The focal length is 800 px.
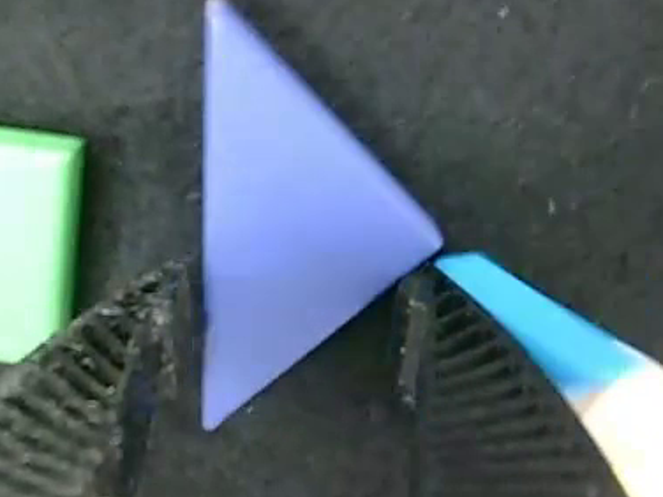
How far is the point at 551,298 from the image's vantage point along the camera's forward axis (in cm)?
13.2

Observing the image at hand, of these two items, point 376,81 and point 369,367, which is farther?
point 369,367

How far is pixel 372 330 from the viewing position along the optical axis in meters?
0.13

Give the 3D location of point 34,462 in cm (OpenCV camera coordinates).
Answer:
(-3.3, 2.4, 8.8)

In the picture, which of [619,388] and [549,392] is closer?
[549,392]

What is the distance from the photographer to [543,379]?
0.346 ft

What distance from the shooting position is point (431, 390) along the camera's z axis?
103mm

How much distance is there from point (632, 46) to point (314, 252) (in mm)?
53

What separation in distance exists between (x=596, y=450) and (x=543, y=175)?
4.4 cm

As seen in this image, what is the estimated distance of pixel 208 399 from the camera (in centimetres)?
12.7

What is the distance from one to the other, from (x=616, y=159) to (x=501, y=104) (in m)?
0.02

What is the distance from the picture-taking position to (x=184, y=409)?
0.14 meters

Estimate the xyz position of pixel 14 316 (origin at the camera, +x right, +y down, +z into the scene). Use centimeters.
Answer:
(-4.8, 1.0, 11.8)

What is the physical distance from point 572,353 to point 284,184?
0.160 ft

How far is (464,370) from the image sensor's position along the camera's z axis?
107 mm

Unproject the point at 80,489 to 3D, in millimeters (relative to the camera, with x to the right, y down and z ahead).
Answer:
(-27, 26, 85)

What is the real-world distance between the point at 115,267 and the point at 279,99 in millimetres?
39

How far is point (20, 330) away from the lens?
0.389 ft

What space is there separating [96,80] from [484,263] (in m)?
0.07

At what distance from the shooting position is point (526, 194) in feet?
0.41

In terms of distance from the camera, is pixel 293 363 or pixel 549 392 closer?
pixel 549 392
